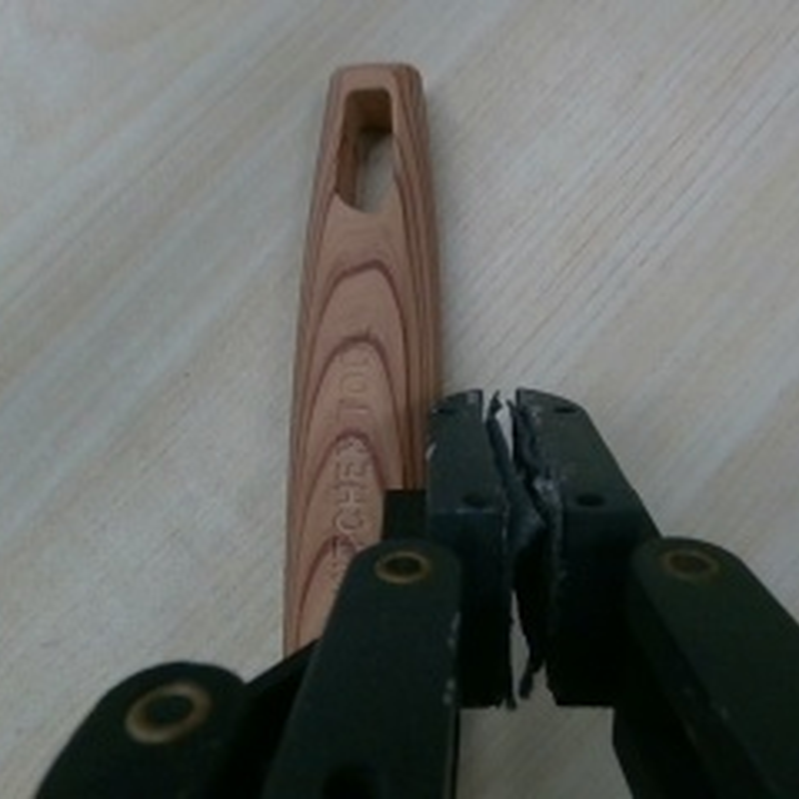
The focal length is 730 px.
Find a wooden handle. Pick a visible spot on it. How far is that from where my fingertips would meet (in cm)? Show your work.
Where the fingertips would meet: at (504, 447), depth ≈ 11.4 cm
Wooden handle: at (361, 334), depth ≈ 11.0 cm
Forward = object depth - fingertip depth = 11.0 - 11.4 = -0.4 cm
Right of the fingertips ≈ -2.2 cm
Down from the fingertips ≈ -1.7 cm
Straight-line distance = √(forward² + right² + down²) = √((-0.4)² + (-2.2)² + (-1.7)²) = 2.8 cm
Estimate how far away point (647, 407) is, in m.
0.123
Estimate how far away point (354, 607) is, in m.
0.064
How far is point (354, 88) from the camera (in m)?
0.121
